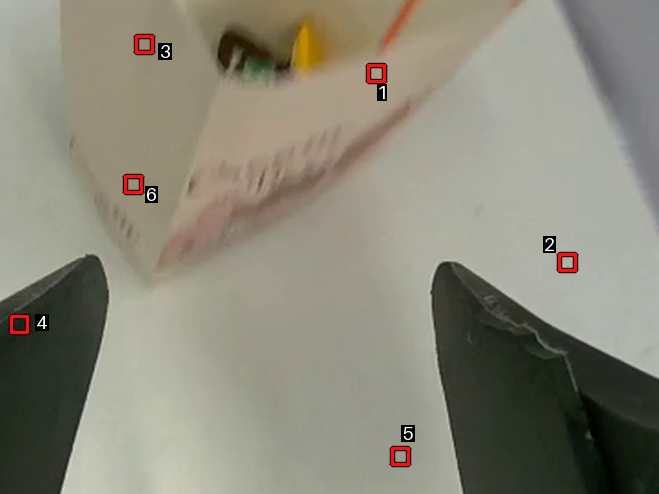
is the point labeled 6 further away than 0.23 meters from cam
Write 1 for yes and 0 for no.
1
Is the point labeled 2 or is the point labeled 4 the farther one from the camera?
the point labeled 2
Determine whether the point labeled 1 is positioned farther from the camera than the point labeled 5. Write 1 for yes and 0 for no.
0
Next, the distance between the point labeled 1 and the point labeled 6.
0.165 meters
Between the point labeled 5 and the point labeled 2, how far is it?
0.218 meters
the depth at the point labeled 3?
0.285 meters
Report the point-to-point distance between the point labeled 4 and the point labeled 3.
0.208 meters
